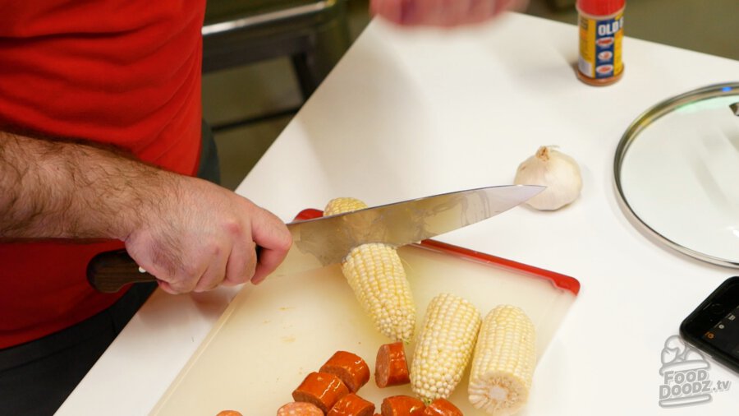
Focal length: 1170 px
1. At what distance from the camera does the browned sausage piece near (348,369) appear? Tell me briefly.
The browned sausage piece near (348,369) sits about 882mm away.
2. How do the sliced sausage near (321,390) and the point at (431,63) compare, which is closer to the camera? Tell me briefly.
The sliced sausage near (321,390) is nearer.
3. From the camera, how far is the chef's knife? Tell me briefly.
Depth: 939mm.
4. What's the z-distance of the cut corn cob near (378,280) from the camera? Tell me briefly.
Looks like 919mm.
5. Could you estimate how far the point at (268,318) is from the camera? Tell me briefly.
968mm from the camera.
